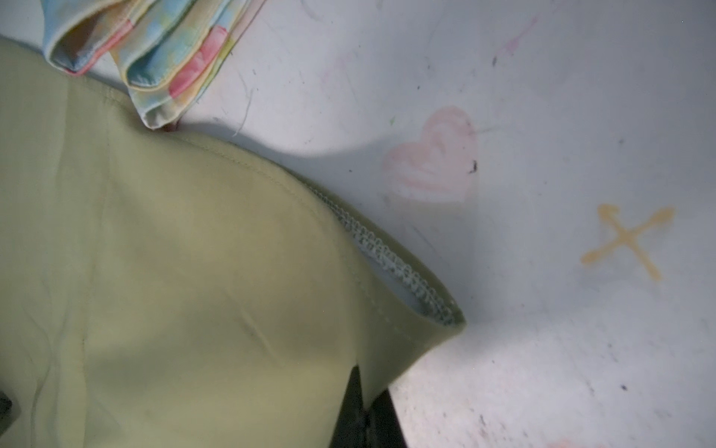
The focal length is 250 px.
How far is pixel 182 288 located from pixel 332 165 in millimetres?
112

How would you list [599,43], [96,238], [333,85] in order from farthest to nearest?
1. [96,238]
2. [333,85]
3. [599,43]

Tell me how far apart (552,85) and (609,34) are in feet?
0.059

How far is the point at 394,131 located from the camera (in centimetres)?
10.2

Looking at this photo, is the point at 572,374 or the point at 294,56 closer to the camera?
the point at 572,374

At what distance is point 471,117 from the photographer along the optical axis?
92 mm

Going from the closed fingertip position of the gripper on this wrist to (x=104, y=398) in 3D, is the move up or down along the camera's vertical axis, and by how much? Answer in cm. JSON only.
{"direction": "down", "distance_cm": 6.5}

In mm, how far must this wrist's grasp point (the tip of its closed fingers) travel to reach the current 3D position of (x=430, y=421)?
43

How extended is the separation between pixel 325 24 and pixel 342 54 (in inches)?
0.59

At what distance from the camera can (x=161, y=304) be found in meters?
0.153

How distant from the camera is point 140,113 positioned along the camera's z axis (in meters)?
0.127

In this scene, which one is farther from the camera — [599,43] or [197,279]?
[197,279]

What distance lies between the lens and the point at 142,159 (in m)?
0.141

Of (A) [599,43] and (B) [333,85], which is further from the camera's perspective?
(B) [333,85]

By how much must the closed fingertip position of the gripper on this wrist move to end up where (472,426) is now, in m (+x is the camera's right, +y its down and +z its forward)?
(0.046, 0.024, 0.010)

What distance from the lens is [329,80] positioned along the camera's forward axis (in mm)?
110

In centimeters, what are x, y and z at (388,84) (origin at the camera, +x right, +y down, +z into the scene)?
(1.0, -5.6, 10.1)

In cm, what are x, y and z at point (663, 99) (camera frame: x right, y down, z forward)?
(8.8, -3.7, 7.4)

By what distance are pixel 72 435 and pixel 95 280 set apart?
13.5cm

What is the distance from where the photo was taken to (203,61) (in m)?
0.123

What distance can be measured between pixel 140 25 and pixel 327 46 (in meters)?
0.087

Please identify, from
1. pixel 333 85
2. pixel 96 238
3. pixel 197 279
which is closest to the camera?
pixel 333 85

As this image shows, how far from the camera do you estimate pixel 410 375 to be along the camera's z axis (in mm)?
112

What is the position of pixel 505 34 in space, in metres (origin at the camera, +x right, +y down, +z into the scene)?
(0.048, -0.064, 0.086)

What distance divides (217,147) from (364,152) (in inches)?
3.07

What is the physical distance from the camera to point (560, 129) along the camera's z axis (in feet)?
0.274

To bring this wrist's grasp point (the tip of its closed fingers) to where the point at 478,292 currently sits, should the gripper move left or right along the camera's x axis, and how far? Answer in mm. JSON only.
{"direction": "right", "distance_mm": 45}
